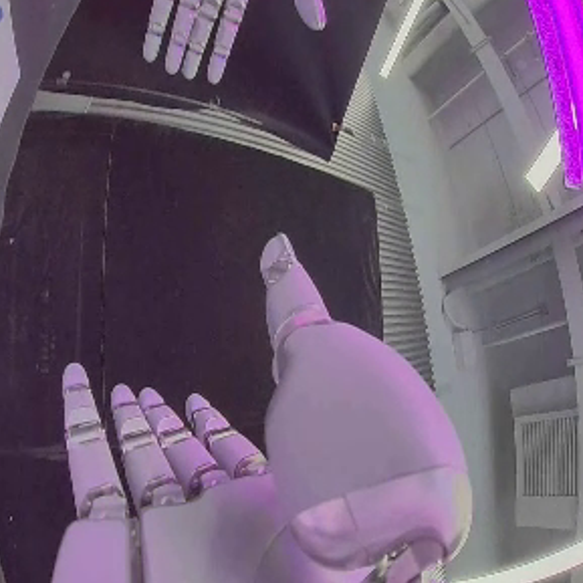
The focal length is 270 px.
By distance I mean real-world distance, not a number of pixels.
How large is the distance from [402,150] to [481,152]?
1017 millimetres

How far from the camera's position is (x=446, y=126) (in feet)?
7.742

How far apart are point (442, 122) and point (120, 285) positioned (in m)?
3.007

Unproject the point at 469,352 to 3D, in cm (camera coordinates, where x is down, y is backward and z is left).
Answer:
(32.7, -167.8, -126.3)

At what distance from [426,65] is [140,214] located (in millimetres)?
3016

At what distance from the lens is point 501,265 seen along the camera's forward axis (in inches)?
58.33

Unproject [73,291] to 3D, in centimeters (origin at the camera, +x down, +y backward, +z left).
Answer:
(-0.9, -63.3, 62.9)

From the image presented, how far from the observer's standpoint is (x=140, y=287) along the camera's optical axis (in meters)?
0.719

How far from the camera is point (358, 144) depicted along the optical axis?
5.051 feet

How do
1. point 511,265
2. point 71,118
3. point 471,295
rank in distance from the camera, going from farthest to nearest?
point 471,295, point 511,265, point 71,118

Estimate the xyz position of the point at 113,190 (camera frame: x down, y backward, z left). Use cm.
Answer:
(-25.8, -71.4, 54.5)

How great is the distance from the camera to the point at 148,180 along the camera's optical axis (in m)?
0.765

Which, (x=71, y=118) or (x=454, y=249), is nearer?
(x=71, y=118)

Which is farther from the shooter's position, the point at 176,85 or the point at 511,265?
the point at 511,265

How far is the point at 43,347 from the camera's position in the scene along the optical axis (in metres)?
0.563

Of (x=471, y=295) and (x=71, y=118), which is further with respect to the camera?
(x=471, y=295)

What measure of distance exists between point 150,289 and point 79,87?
2.068 ft

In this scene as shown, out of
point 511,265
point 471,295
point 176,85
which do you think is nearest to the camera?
point 176,85

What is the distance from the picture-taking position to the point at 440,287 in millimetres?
1696

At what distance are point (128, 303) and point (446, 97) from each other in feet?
10.042

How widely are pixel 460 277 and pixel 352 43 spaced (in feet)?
4.511

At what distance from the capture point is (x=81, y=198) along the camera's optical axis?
658 millimetres

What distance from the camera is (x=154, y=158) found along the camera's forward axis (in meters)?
0.775
